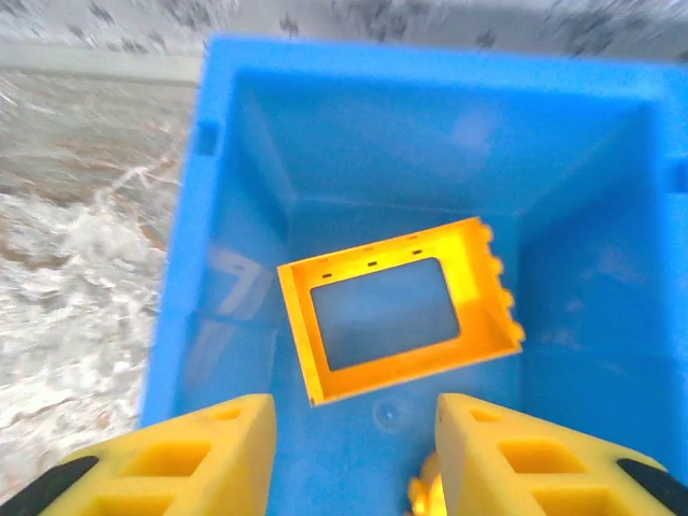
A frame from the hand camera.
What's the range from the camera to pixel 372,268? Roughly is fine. Roughly 22cm from the viewpoint.
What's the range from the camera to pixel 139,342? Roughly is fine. Roughly 22cm from the viewpoint.
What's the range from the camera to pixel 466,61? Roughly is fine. Roughly 13cm from the viewpoint.
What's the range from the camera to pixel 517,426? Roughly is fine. Roughly 7cm from the viewpoint.
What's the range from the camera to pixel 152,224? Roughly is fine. Roughly 24cm from the viewpoint.
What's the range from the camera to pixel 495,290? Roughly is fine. Roughly 20cm from the viewpoint.
